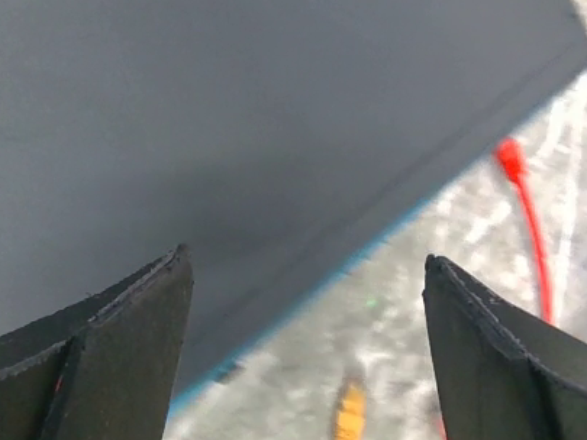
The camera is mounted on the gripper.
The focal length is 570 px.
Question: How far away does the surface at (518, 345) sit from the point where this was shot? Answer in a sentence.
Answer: The distance between the lens and the surface at (518, 345) is 3.3 in.

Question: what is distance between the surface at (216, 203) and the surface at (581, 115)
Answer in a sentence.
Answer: distance from the surface at (216, 203) to the surface at (581, 115) is roughly 11.2 in

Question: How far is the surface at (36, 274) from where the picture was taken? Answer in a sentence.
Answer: The surface at (36, 274) appears at a camera distance of 8.8 in.

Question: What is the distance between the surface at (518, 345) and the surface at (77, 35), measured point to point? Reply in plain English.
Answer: Straight-line distance, the surface at (518, 345) to the surface at (77, 35): 8.1 in.

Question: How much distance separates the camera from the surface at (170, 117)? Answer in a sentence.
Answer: The surface at (170, 117) appears at a camera distance of 9.5 in.

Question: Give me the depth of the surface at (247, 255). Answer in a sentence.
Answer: The surface at (247, 255) is at a depth of 10.0 in.

